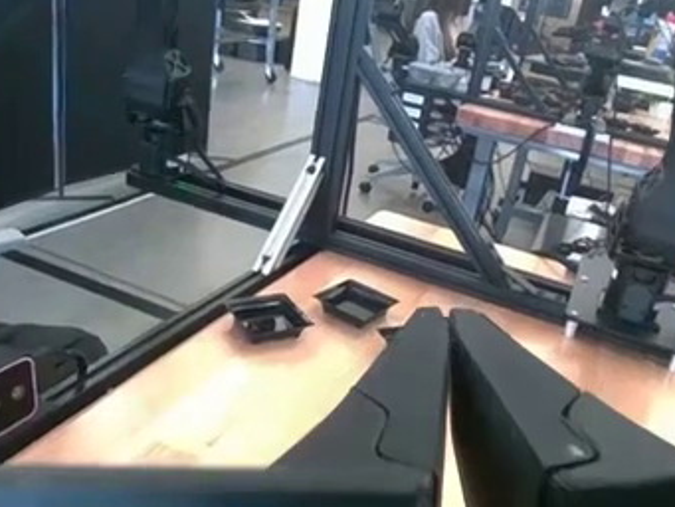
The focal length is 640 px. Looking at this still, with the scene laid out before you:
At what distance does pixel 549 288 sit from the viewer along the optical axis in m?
0.695

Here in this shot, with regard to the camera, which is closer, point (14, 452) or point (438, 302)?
point (14, 452)

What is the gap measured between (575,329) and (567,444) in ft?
2.054

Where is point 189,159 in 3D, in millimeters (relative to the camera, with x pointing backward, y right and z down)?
(-832, -187, -121)

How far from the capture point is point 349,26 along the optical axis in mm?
664

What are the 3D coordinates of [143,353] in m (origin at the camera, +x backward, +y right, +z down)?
(-0.505, -0.148, 0.076)

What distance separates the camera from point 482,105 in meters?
1.858

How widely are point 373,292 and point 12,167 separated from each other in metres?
2.371

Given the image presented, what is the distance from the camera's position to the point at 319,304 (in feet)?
2.060

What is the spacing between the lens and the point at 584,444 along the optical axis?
0.062m

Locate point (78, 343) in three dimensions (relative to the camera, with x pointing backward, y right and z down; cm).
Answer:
(-47.7, -18.6, 6.5)

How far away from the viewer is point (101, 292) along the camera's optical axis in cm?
207.7

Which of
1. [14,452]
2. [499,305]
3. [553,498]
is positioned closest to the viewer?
[553,498]

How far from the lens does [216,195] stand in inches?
31.98

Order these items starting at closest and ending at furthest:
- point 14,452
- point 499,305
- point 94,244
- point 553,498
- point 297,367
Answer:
point 553,498 < point 14,452 < point 297,367 < point 499,305 < point 94,244

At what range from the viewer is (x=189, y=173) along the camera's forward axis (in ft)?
2.740

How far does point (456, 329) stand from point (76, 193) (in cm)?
299.9

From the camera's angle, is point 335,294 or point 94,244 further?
point 94,244

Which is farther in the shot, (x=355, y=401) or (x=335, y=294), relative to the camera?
(x=335, y=294)

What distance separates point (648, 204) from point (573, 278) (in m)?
0.162

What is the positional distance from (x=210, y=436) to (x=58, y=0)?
2.557m

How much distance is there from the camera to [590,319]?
64.3 cm

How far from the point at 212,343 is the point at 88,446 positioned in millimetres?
146
